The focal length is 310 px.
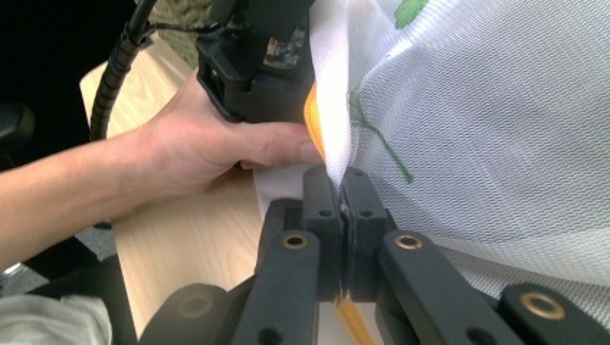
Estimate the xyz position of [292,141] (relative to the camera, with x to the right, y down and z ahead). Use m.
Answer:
(-0.006, -0.015, 0.150)

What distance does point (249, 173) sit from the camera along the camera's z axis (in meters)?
0.241

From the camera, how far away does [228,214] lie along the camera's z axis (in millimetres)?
222

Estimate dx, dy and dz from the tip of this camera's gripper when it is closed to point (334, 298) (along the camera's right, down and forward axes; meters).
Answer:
(-0.001, 0.027, -0.030)

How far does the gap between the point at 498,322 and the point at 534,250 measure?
0.194 ft

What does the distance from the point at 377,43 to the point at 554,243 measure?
0.115 m

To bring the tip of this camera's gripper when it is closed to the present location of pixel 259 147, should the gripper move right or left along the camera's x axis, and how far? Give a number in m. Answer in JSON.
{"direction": "left", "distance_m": 0.031}

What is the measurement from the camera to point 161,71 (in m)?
0.396

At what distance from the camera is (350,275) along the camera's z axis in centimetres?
8.1

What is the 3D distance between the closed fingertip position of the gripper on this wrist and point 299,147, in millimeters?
45

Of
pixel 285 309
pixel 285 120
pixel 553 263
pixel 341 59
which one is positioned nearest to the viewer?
pixel 285 309

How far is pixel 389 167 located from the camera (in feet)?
0.438

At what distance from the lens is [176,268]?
210 millimetres

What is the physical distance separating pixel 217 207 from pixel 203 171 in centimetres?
5.7

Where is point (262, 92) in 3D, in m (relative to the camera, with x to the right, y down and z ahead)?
(-0.019, -0.035, 0.138)

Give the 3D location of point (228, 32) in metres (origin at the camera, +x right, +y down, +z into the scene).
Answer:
(-0.034, -0.062, 0.138)

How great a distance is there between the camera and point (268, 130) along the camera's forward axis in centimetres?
15.1

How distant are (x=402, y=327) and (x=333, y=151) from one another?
0.057m

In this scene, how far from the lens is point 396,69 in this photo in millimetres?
134

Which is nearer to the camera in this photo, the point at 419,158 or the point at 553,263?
the point at 553,263

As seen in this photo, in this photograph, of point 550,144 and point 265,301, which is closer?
point 265,301

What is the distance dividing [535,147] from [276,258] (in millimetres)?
84

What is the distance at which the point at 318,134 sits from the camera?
4.43 inches

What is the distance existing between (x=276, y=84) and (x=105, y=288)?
0.291 metres

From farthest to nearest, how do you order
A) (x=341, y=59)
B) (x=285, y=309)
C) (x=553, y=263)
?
(x=341, y=59) → (x=553, y=263) → (x=285, y=309)

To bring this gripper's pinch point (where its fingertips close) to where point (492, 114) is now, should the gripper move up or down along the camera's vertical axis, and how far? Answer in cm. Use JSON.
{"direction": "up", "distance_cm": 2.6}

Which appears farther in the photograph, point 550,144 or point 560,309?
point 550,144
